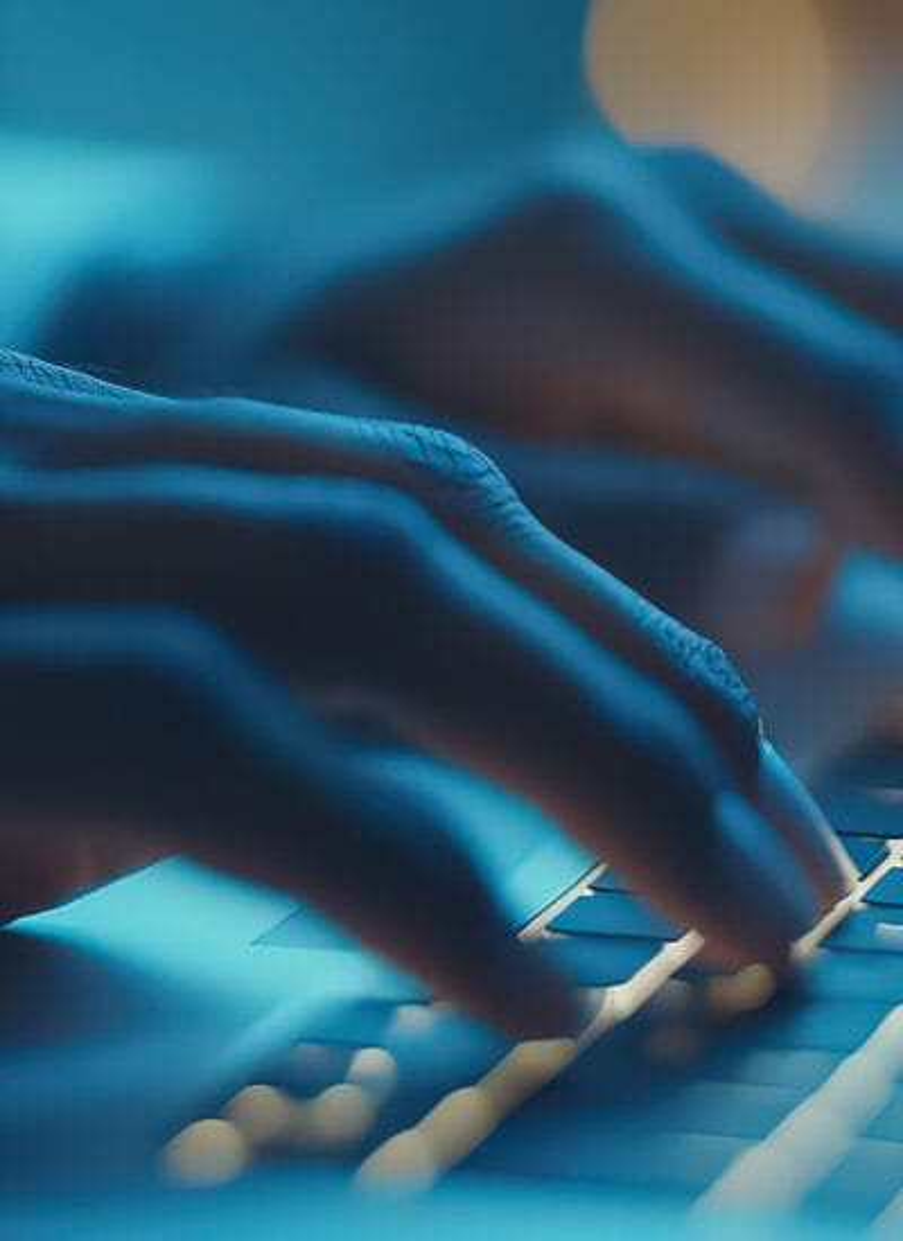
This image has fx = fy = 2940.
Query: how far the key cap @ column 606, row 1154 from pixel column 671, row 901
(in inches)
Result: Approx. 1.3 inches
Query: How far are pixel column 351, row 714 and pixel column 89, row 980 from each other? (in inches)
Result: Approx. 1.0 inches
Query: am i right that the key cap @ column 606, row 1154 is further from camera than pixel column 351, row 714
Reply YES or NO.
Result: NO
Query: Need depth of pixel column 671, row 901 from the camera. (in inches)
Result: Approx. 8.0 inches
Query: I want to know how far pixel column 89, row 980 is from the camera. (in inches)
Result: Approx. 7.9 inches
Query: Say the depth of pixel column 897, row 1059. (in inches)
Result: Approx. 7.2 inches
